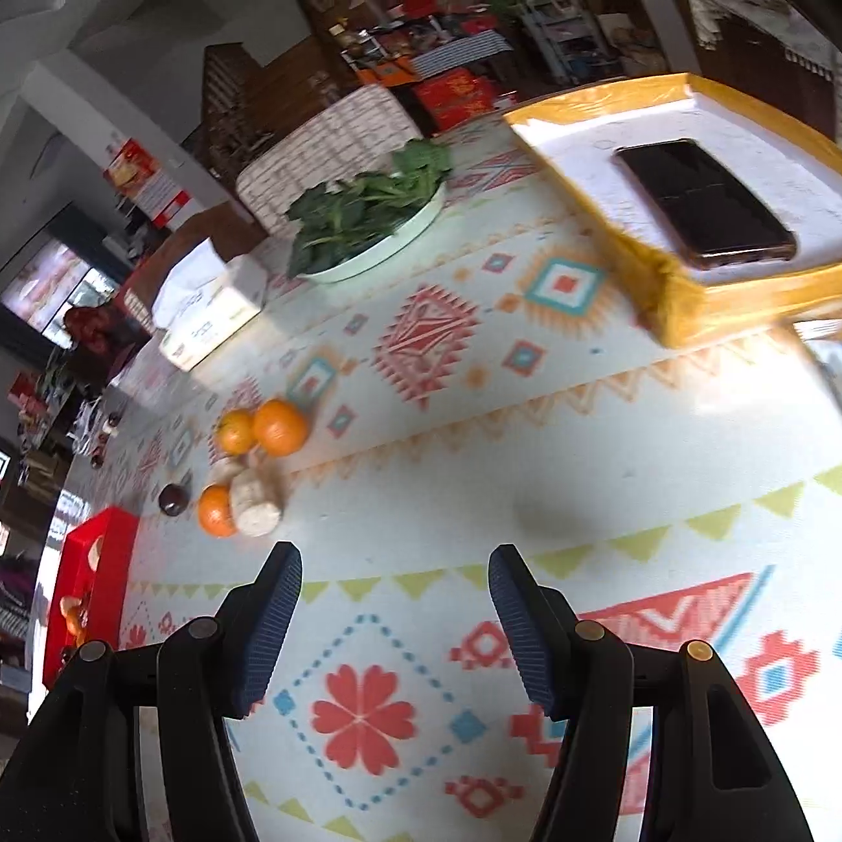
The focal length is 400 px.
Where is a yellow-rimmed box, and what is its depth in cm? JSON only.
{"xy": [704, 311], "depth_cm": 11.1}
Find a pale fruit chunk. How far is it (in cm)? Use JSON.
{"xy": [256, 502], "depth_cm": 21.0}
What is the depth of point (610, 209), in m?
0.20
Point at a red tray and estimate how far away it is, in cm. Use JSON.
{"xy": [104, 570], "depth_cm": 30.0}
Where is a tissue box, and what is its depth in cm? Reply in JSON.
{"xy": [211, 304], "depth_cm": 39.0}
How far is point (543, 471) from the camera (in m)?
0.15
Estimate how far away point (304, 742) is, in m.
0.15
